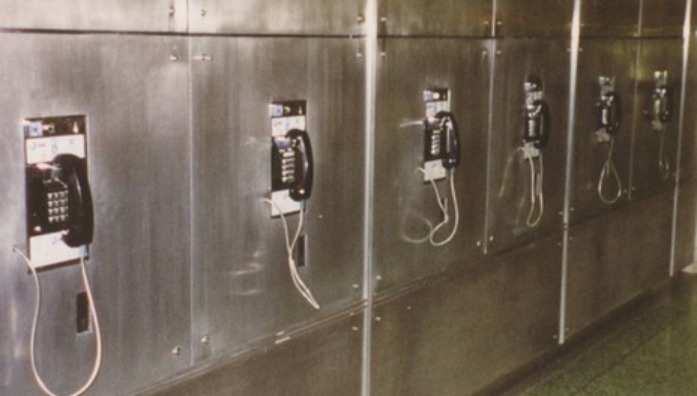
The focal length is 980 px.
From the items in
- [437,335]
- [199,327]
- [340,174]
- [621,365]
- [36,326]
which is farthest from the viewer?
[621,365]

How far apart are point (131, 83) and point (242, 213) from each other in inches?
22.1

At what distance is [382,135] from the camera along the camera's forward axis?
3.35 meters

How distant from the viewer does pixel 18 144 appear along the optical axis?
2100 millimetres

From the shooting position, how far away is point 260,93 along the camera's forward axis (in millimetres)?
2772

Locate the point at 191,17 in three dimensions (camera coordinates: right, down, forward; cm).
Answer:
(-40, -46, 251)

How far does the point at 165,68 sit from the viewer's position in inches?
96.8

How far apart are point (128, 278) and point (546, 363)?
2.96 m

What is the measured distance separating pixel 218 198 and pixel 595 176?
288 centimetres

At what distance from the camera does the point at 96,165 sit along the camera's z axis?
90.6 inches

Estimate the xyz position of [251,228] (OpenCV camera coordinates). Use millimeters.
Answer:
(-274, 88, 2806)

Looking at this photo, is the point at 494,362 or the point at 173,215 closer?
the point at 173,215

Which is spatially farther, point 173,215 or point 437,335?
point 437,335

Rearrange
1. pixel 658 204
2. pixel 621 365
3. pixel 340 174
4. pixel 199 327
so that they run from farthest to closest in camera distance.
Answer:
pixel 658 204 > pixel 621 365 > pixel 340 174 > pixel 199 327

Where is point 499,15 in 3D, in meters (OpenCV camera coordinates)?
(0.61, -0.73, 3.94)

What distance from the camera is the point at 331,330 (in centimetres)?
320

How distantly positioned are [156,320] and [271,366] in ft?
1.76

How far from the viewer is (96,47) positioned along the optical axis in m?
2.27

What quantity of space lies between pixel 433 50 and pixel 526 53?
78cm

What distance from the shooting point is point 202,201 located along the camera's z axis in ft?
8.62

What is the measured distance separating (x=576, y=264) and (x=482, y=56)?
1.56 meters

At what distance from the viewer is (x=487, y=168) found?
403cm

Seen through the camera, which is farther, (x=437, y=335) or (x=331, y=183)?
(x=437, y=335)
